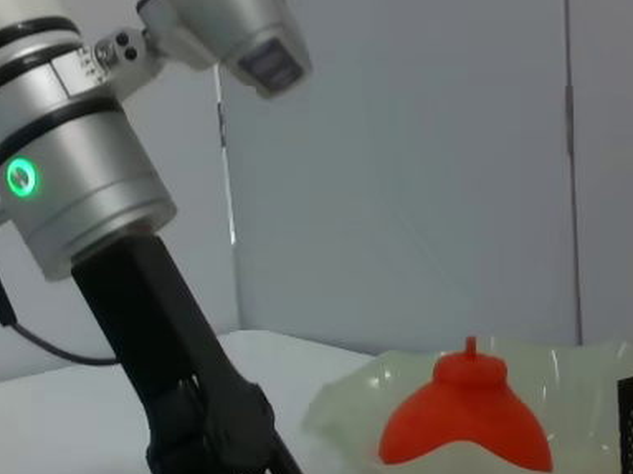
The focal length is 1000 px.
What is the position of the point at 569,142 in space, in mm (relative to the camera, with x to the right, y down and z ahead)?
(166, -62, 673)

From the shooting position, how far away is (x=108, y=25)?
0.912 m

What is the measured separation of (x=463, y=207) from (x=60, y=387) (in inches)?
14.51

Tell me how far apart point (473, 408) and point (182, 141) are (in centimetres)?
55.0

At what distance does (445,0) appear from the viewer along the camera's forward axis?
2.432 ft

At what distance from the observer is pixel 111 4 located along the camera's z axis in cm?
91.2

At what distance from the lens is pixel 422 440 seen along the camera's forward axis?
48.7 cm

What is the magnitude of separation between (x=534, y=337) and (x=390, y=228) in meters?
0.160

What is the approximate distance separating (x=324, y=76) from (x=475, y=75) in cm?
16.8

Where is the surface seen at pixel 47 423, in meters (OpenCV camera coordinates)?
(-0.200, 0.139, 0.732)

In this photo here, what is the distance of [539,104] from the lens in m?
0.687

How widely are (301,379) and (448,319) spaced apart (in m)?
0.126

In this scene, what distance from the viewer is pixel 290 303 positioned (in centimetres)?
94.2

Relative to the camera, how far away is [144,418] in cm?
72.4

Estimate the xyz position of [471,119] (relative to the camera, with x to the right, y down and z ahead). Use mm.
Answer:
(112, -85, 736)

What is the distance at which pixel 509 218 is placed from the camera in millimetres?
720

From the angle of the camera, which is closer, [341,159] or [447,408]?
[447,408]

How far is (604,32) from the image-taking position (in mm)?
642

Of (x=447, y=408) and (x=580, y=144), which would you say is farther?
(x=580, y=144)

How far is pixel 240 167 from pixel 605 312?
422mm

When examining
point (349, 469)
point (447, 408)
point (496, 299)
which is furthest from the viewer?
point (496, 299)

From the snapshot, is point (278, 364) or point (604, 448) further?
point (278, 364)

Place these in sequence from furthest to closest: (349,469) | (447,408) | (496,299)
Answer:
(496,299)
(349,469)
(447,408)
